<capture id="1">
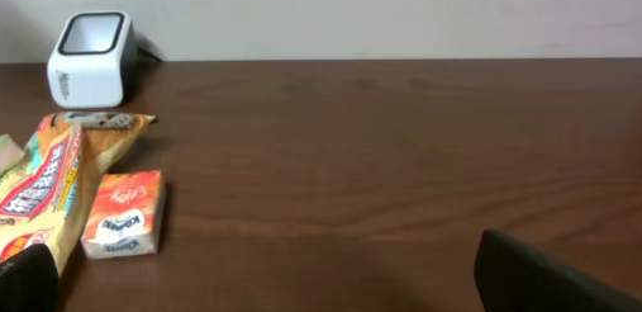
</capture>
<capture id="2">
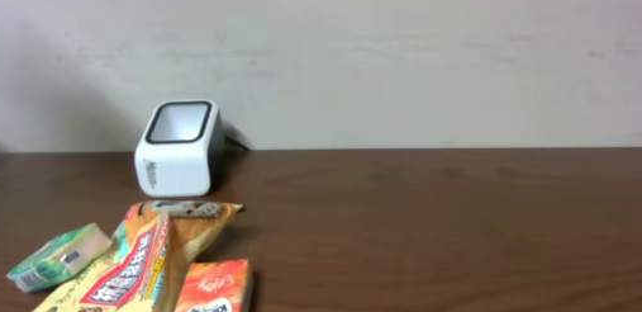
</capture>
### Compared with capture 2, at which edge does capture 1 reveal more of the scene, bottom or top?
Bottom

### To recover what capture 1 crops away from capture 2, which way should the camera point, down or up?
Up

